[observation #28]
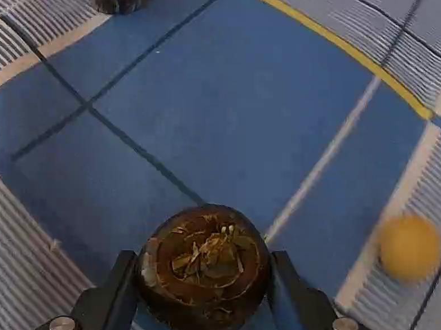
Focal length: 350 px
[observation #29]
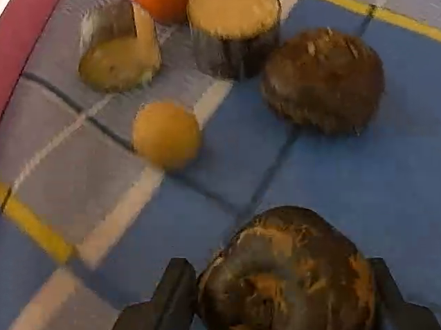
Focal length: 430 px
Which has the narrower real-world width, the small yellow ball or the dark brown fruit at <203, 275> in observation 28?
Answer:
small yellow ball
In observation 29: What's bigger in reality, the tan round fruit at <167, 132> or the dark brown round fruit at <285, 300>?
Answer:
dark brown round fruit
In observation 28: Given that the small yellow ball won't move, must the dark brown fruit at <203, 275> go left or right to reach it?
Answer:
right
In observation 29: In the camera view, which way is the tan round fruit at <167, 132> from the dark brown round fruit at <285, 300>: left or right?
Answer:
left
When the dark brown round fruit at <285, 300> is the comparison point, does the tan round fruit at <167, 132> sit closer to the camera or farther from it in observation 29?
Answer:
farther
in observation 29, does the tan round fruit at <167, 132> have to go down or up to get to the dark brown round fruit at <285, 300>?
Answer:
down
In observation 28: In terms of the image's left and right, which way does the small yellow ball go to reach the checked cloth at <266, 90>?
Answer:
left
